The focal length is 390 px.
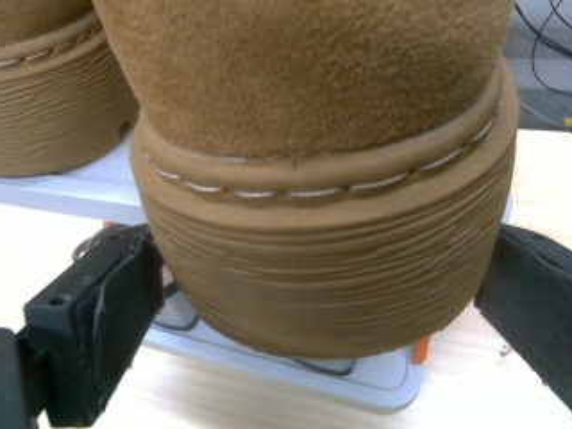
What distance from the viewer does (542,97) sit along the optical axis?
1.384 metres

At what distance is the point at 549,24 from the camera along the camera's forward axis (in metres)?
1.662

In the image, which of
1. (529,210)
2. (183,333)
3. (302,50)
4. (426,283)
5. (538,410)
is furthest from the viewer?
(529,210)

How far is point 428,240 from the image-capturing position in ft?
0.200

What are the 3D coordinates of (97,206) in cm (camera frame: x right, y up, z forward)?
(-6.9, 0.3, 14.1)

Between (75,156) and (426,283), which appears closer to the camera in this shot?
(426,283)

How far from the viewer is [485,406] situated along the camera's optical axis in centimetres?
23.3

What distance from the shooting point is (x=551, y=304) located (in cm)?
7.5

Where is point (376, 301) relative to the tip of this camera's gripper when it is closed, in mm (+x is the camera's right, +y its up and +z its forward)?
(7, -8, -46)

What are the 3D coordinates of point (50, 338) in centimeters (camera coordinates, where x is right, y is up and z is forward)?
(-3.9, -2.0, 6.3)

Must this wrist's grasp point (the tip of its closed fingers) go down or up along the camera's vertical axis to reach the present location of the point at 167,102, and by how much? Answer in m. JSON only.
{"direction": "up", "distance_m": 0.023}

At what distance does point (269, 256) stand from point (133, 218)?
96 mm

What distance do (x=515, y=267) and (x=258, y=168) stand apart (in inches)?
2.46

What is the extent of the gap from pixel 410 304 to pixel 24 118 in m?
0.141

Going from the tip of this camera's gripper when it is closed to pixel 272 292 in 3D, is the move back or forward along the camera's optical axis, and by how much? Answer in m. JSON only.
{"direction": "back", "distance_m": 0.047}

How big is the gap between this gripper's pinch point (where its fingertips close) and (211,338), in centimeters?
19.0

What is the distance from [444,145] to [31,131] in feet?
0.464

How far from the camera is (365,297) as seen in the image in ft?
0.215

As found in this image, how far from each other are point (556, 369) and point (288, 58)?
77 millimetres

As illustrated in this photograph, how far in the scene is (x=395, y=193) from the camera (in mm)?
57

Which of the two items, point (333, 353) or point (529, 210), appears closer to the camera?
point (333, 353)

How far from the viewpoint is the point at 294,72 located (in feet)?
0.159

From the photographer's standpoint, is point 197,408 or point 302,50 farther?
point 197,408

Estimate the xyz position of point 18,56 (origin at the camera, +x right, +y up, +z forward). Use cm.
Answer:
(-9.0, 5.3, 12.9)

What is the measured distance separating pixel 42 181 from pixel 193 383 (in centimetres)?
17.7

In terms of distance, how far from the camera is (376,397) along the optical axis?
235mm

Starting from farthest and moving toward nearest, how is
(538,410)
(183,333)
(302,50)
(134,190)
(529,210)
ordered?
(529,210) > (183,333) > (538,410) > (134,190) > (302,50)
